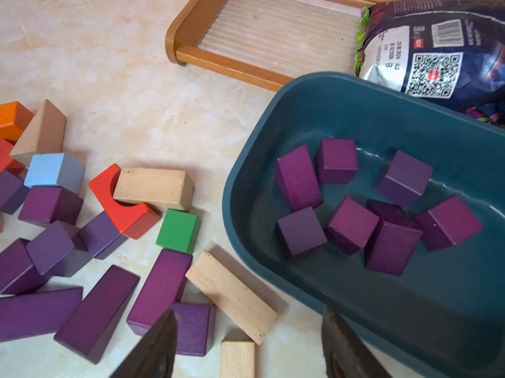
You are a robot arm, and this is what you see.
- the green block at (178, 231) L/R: Left.
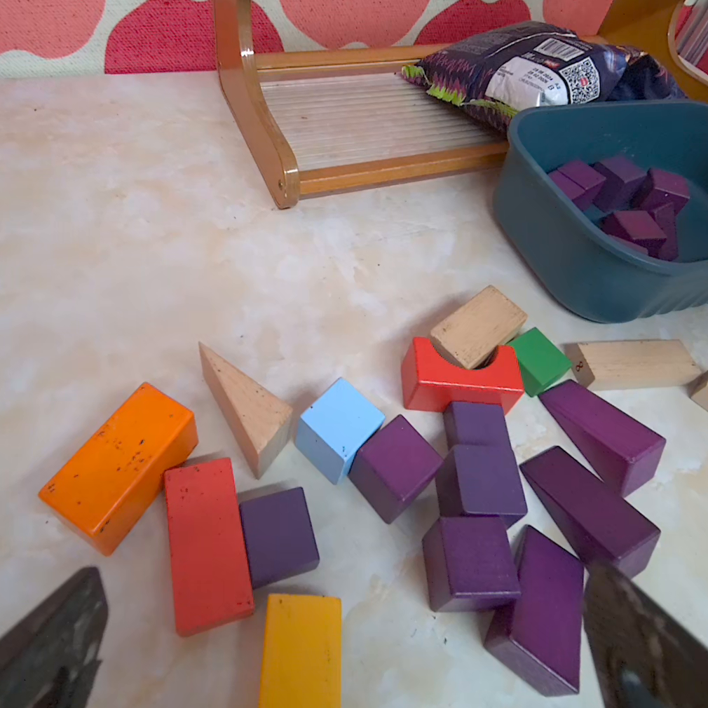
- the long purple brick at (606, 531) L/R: Right.
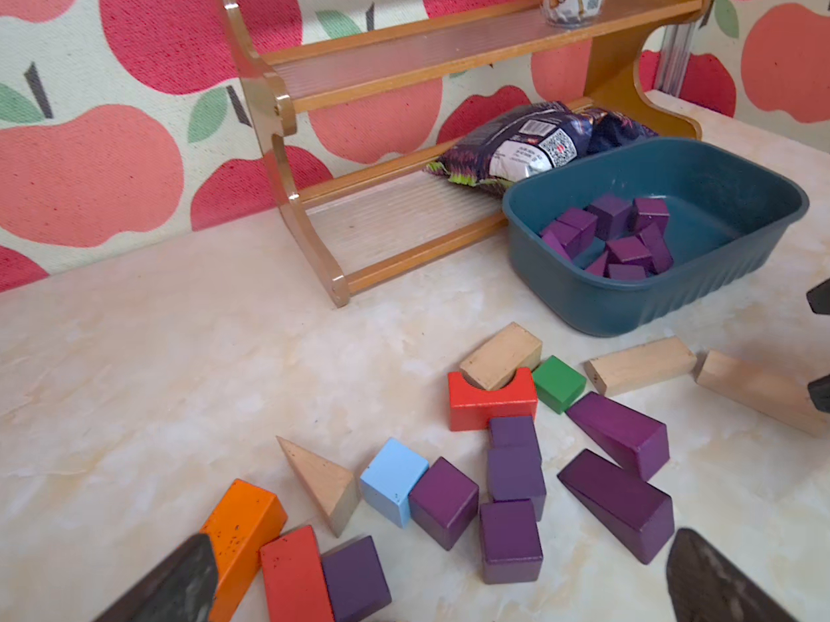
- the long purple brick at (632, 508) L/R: Right.
